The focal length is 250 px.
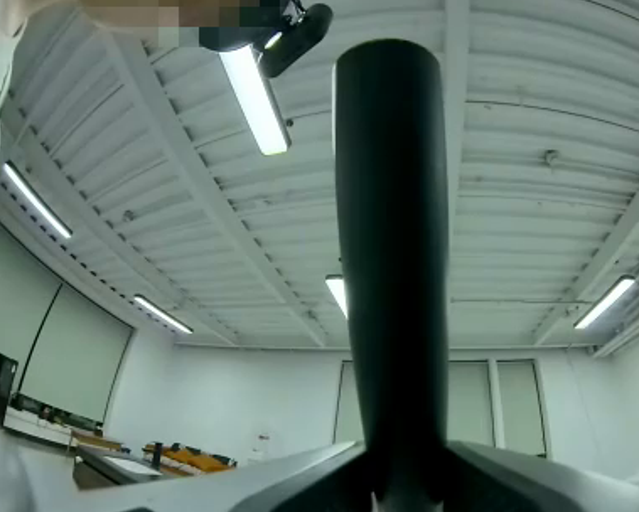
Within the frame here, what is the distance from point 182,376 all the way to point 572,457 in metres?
7.218

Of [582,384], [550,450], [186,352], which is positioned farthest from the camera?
[186,352]

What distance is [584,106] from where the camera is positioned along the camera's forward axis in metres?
1.020

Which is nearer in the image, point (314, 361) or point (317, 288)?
point (317, 288)

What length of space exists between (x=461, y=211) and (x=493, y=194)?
0.305 m

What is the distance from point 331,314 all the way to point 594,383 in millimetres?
4555

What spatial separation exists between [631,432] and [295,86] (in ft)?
19.112

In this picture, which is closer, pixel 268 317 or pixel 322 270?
pixel 322 270

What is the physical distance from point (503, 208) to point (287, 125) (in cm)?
178.6

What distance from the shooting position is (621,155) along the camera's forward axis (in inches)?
41.23

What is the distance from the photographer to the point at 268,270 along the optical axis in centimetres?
301.4

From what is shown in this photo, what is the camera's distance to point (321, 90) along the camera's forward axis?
1.599 m

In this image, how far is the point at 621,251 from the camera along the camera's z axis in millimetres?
1335

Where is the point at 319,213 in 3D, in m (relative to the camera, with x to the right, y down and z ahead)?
(-0.006, -0.381, 2.362)

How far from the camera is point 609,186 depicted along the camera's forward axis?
4.035ft

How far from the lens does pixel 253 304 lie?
3.910 m

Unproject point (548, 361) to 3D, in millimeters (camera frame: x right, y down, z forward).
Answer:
(3674, 1620, 2780)

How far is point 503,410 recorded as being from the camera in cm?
270.3

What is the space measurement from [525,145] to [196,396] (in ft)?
19.920

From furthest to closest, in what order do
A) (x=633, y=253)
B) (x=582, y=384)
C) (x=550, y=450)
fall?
(x=582, y=384)
(x=550, y=450)
(x=633, y=253)

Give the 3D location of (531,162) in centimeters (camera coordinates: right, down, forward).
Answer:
(145.4, -78.2, 143.4)

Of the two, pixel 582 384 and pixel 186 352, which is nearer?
pixel 582 384

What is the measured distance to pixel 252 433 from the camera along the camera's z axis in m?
3.751
